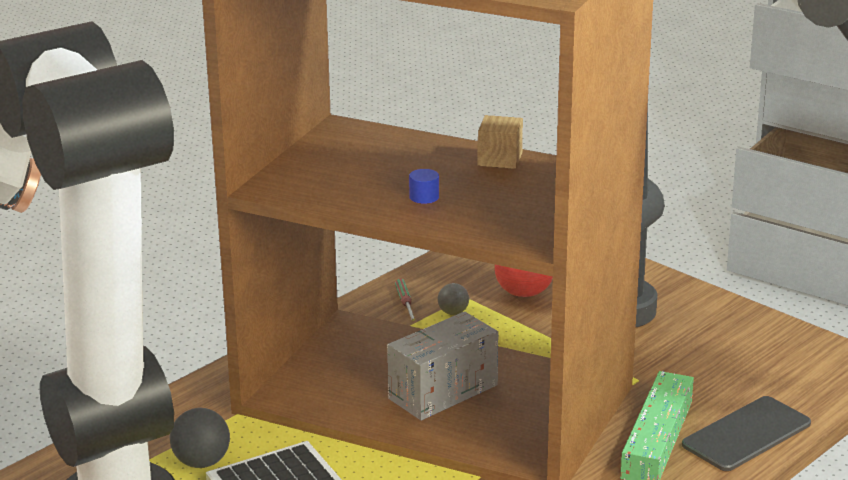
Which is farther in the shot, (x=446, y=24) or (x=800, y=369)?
(x=446, y=24)

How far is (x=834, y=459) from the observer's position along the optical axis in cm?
333.9

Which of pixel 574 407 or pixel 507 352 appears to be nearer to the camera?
pixel 574 407

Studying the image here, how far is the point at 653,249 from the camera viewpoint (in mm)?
4089

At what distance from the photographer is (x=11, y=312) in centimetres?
385.8

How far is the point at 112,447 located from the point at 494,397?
50.8cm

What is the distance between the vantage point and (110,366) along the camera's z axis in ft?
5.999

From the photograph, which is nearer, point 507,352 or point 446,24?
point 507,352

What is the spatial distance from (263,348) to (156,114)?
22.34 inches

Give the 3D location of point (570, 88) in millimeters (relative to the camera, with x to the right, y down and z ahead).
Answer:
(147, -152, 1770)

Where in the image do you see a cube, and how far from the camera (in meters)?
[500, 141], 2.066 meters

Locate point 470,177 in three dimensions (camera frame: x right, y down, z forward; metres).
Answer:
(0.054, -0.073, 2.060)

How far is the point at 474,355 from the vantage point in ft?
7.020

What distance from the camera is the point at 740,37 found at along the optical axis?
5269 mm

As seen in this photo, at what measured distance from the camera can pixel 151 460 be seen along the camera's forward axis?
2076 mm

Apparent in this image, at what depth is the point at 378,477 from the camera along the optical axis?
2.041 metres

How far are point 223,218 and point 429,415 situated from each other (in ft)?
1.140

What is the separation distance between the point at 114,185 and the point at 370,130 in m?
0.541
